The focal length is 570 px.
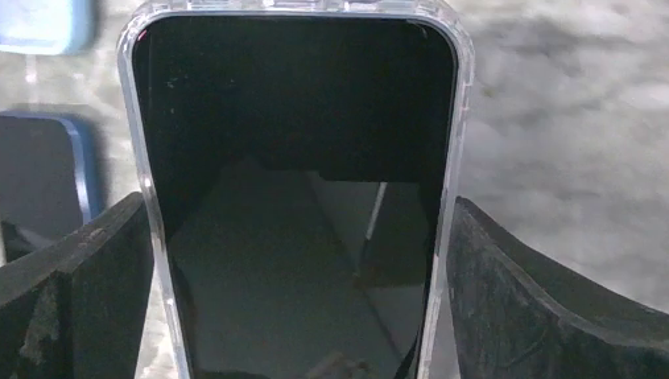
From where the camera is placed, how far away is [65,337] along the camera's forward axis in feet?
0.304

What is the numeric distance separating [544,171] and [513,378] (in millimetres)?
88

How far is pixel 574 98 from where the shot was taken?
16.0 centimetres

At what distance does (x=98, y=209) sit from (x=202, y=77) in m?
0.159

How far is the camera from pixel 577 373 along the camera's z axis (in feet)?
0.236

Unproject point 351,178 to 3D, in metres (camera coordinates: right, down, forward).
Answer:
(0.004, -0.003, 0.138)

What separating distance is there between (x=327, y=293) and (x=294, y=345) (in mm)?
23

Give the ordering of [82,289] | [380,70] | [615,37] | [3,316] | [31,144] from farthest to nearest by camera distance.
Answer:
[31,144] > [615,37] > [380,70] > [82,289] > [3,316]

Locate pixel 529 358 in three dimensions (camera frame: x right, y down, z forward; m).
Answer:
(0.029, 0.025, 0.089)

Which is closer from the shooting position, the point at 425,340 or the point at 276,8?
the point at 276,8

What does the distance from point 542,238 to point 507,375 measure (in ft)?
0.272

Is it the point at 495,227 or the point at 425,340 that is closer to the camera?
the point at 495,227

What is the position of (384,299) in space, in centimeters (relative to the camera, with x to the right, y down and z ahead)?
(1.3, 2.9, 15.9)

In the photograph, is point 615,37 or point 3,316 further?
point 615,37

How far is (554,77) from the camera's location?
0.161 meters

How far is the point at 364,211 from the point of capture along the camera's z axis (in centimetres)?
14.4

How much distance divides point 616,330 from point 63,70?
0.251 metres

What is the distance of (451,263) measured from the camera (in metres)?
0.140

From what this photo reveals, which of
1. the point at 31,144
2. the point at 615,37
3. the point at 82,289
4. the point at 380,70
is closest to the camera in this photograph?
the point at 82,289

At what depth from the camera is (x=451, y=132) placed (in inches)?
5.11

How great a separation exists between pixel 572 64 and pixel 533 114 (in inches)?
0.69

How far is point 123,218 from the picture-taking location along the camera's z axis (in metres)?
0.123

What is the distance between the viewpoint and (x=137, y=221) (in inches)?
4.99
